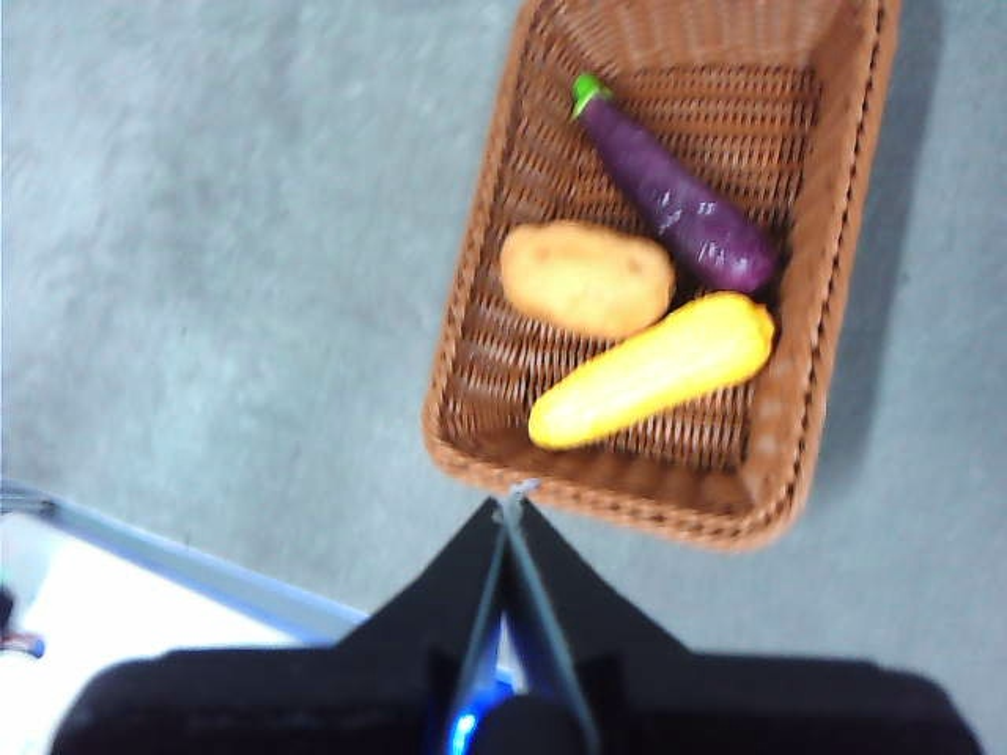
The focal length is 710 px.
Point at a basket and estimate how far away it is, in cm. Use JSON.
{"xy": [760, 90], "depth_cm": 39.8}
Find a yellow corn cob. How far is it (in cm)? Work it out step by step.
Position in the image: (711, 345)
Opposite edges: (530, 416), (771, 319)
Size in the image = √((771 - 530)² + (416 - 319)²) = 260 px
Real size ≈ 12.9 cm
Distance = focal length · real size / size in the image = 710 · 12.9 / 260 = 35.2 cm
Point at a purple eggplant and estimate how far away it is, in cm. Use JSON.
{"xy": [708, 235], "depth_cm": 34.7}
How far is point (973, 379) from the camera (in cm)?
34.0
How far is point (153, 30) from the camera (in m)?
0.625
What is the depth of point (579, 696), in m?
0.072
